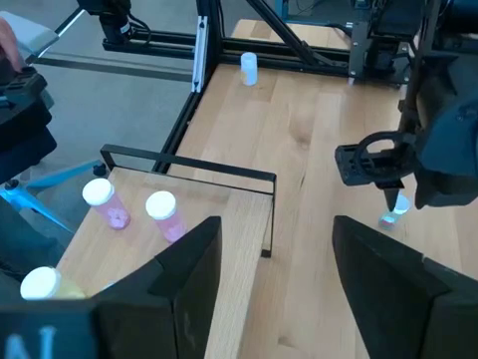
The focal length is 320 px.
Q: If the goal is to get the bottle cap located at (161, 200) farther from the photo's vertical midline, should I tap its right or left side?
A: Right.
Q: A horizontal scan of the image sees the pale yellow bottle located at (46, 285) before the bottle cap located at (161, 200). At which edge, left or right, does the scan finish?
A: Right.
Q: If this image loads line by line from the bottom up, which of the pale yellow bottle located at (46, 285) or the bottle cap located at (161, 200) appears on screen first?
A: The pale yellow bottle.
